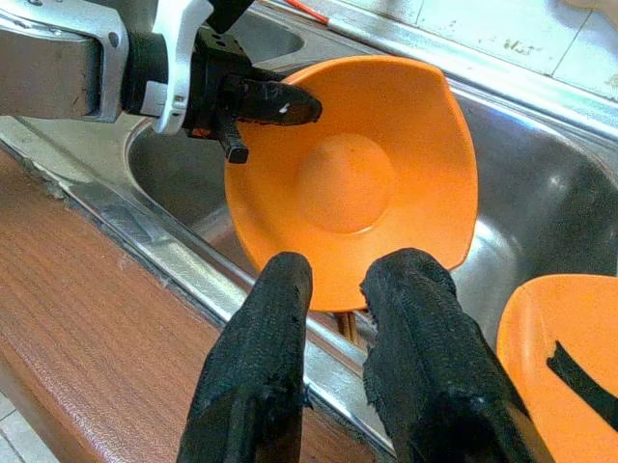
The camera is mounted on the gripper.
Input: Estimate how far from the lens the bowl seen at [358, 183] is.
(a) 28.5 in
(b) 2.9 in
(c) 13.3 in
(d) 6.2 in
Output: c
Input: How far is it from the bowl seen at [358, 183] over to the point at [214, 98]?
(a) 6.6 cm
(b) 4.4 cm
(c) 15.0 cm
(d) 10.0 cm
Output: c
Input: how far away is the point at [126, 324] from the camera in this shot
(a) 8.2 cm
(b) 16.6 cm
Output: b
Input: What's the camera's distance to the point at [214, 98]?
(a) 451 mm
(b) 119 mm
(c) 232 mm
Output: c
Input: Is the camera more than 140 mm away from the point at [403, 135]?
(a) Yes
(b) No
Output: a
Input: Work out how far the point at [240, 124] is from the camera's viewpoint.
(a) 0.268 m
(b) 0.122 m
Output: a
